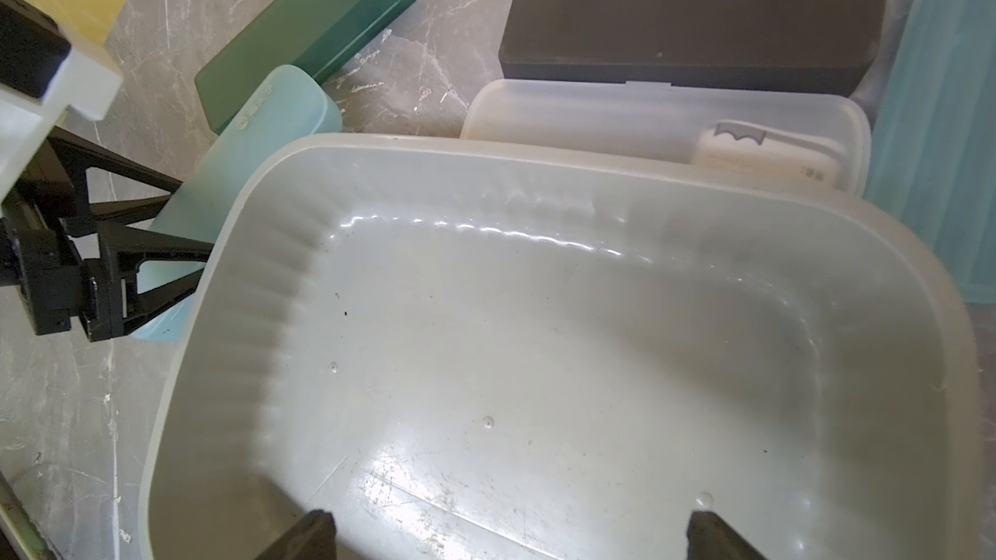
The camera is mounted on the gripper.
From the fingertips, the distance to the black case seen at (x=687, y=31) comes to 10.1in.
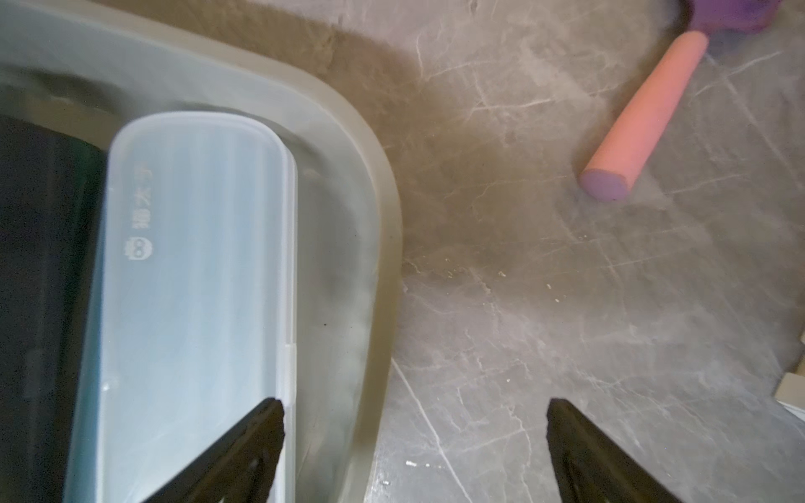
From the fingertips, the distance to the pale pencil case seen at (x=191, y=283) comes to 4.2in.
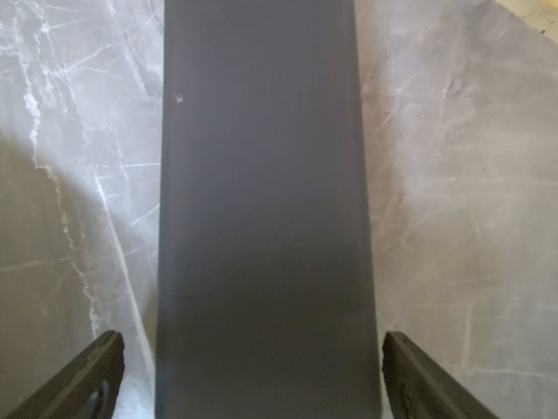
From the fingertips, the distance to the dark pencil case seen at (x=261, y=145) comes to 2.6in.
